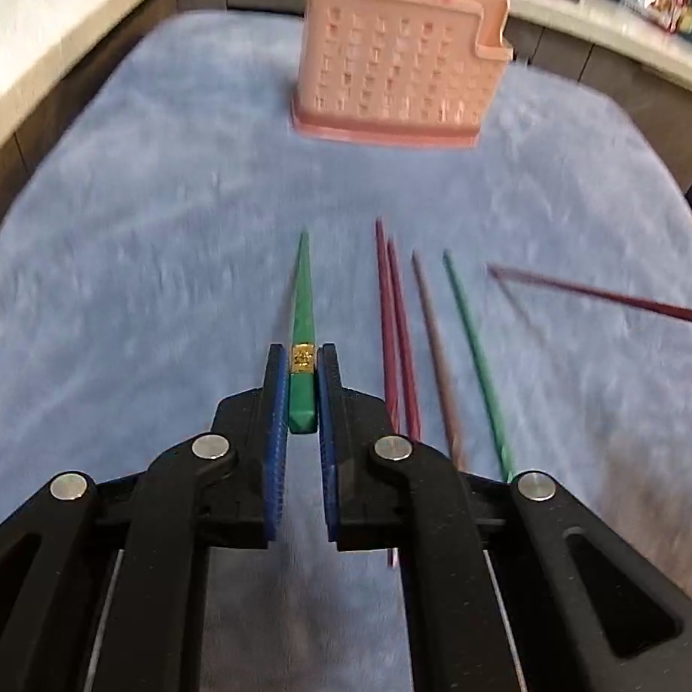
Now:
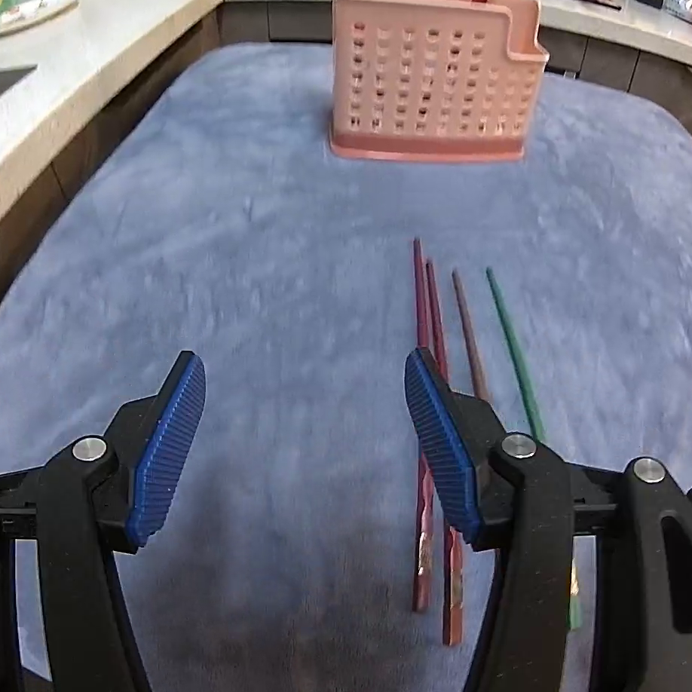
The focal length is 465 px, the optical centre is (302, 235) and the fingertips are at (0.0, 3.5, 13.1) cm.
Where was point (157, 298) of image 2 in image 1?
[131, 274]
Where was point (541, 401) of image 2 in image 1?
[494, 378]
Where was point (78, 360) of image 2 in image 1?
[55, 338]
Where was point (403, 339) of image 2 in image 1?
[368, 316]
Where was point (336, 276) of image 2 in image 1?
[303, 253]
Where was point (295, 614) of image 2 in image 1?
[285, 575]
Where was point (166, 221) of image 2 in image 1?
[135, 195]
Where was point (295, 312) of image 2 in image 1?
[266, 288]
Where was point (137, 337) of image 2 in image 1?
[113, 313]
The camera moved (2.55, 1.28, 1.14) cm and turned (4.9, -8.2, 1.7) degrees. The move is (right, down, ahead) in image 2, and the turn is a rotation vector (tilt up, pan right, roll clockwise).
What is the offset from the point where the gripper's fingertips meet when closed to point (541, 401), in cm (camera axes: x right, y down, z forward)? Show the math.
Match in image 1: (494, 378)
Lens distortion: too large to triangulate
Estimated depth ≈ 23.3 cm
Right of the camera ≈ 14.0 cm
Down from the camera ≈ 9.7 cm
From the fingertips = (right, down, depth) − fingertips = (14.0, 9.7, 23.3) − (0.0, 3.5, 13.1) = (14.0, 6.2, 10.2) cm
Between the fingers? no
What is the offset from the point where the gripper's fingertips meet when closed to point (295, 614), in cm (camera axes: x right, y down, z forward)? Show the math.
Match in image 1: (285, 575)
Lens distortion: significant, but it mostly cancels in the depth
With the camera's turn undone = (285, 575) rotated by (-4.9, 8.2, -1.7) degrees = (364, 642)
Parallax in x = 364 − 295 = 69 px
Pixels from centre = 364 − 302 = 62 px
Depth = (focal length × move right − pixels from centre × move ahead) ÷ parallax = (465 × 2.55 − 62 × 1.14) ÷ 69 = (1185.75 − 70.68) ÷ 69 = 1115.07 ÷ 69 = 16.2 cm
Right of the camera ≈ -0.3 cm
Down from the camera ≈ 17.6 cm
From the fingertips = (right, down, depth) − fingertips = (-0.3, 17.6, 16.2) − (0.0, 3.5, 13.1) = (-0.3, 14.1, 3.1) cm
Between the fingers? no
